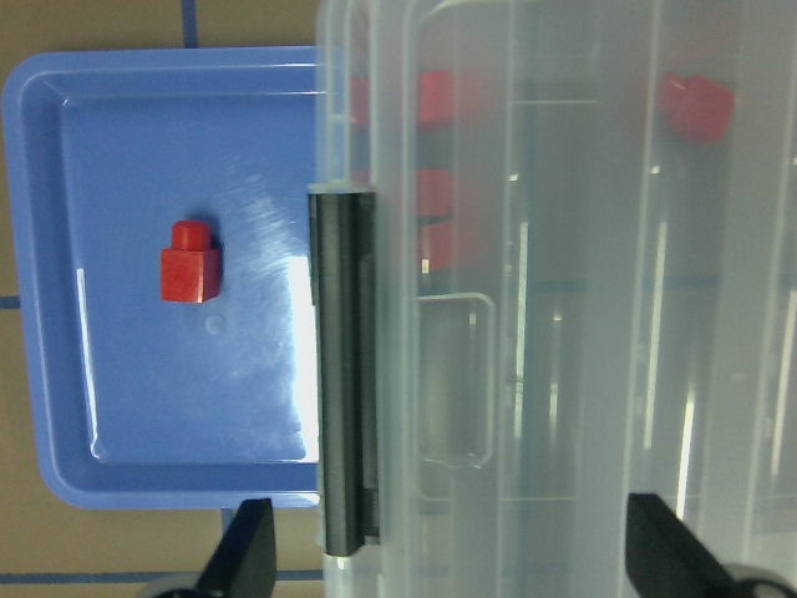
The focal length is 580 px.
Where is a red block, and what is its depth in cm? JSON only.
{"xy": [189, 262], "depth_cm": 40.3}
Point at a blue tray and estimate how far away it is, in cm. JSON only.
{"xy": [169, 405], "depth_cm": 45.2}
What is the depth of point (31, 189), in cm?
40.4
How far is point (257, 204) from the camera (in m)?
0.425
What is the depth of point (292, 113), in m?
0.413
